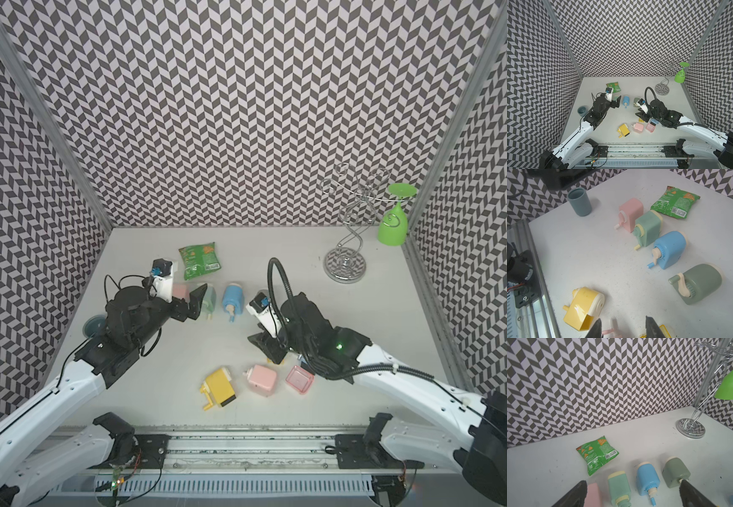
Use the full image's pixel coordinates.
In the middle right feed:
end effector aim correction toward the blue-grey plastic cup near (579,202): left 5.7 inches, up 3.7 inches
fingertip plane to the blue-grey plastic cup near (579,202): 15.7 inches
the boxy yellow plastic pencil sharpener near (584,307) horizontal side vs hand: left
